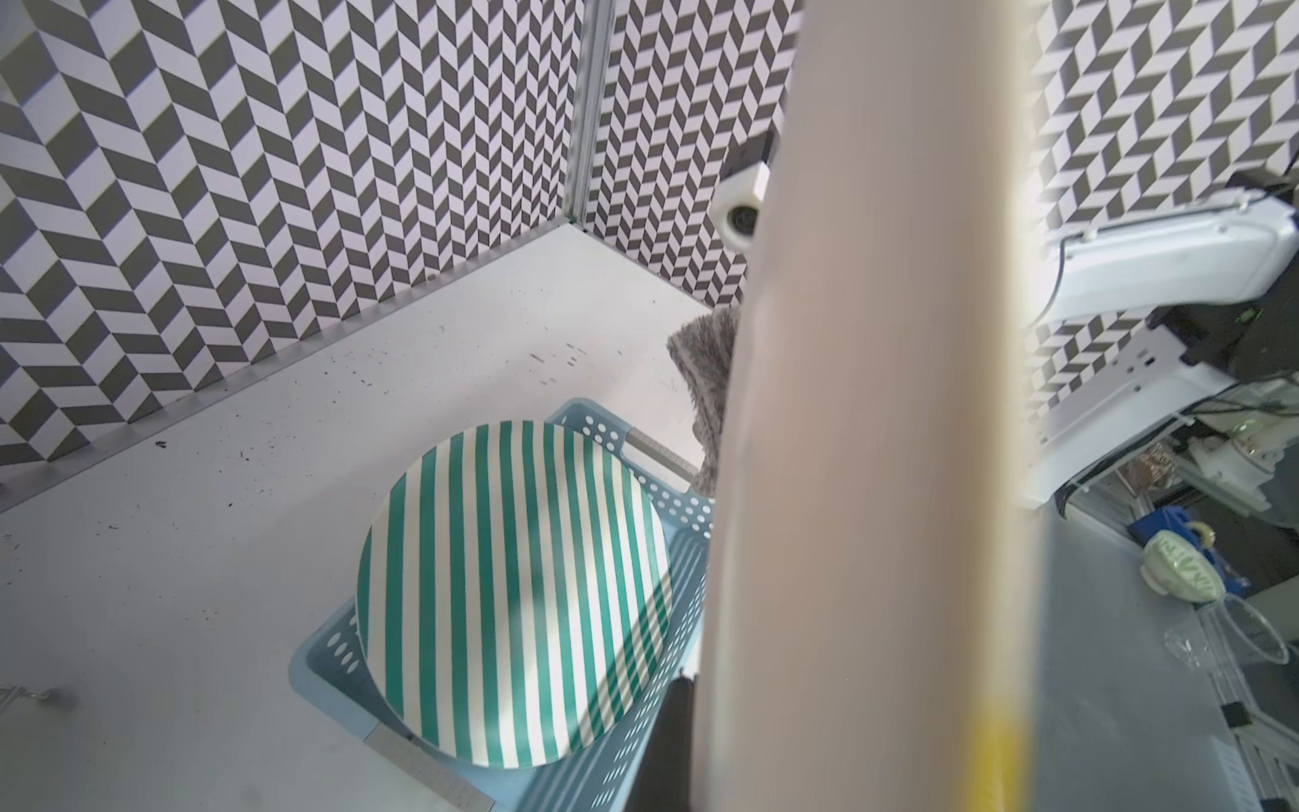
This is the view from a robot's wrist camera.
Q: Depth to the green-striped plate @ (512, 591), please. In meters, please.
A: 0.348 m.
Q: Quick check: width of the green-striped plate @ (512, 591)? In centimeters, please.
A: 24.2 cm.
